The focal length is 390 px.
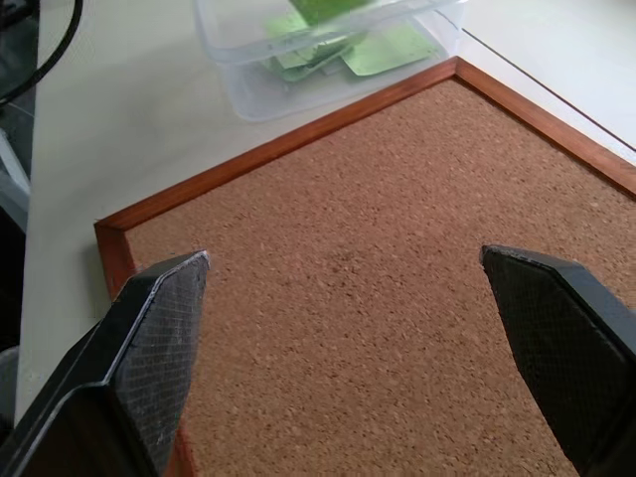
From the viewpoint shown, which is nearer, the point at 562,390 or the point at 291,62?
the point at 562,390

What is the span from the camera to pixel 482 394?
0.541 feet

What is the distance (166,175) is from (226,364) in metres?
0.147

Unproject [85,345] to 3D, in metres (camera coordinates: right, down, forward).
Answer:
(-0.038, 0.018, 0.065)

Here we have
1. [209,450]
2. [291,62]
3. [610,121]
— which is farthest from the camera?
[291,62]

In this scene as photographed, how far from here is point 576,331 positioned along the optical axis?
0.066 m

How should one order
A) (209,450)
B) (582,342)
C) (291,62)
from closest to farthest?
(582,342), (209,450), (291,62)

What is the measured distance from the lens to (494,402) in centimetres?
16.2

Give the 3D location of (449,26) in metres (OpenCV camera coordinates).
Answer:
(0.108, -0.168, 0.306)

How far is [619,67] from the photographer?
0.252 metres

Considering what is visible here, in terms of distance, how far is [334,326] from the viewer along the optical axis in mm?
193

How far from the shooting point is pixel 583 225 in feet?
0.671

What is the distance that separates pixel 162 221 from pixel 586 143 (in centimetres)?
26.4

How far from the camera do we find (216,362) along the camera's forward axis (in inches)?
7.48

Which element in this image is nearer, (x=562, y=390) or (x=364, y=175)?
(x=562, y=390)

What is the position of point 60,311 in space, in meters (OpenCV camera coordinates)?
(-0.144, 0.042, 0.221)

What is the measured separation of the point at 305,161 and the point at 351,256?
0.082 metres

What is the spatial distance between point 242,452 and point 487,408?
0.104 metres

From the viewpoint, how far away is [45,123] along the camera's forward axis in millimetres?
327

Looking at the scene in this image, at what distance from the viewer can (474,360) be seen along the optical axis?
173 mm

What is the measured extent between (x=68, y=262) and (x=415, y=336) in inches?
8.28

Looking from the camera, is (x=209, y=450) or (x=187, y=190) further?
(x=187, y=190)

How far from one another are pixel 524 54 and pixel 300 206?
0.196 meters
